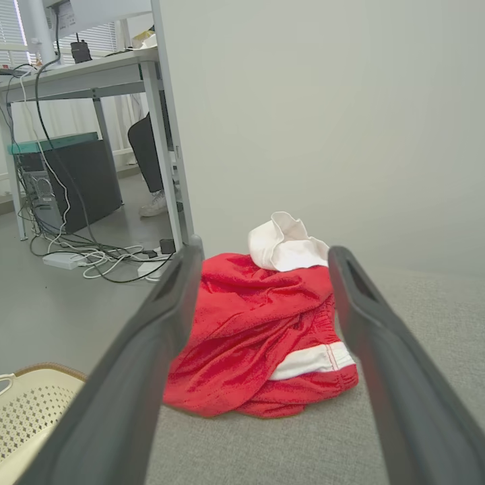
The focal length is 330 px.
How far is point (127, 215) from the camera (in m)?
2.027
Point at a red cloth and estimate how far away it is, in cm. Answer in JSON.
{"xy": [265, 310], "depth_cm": 29.1}
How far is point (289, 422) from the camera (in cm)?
25.6
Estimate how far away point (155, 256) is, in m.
1.398
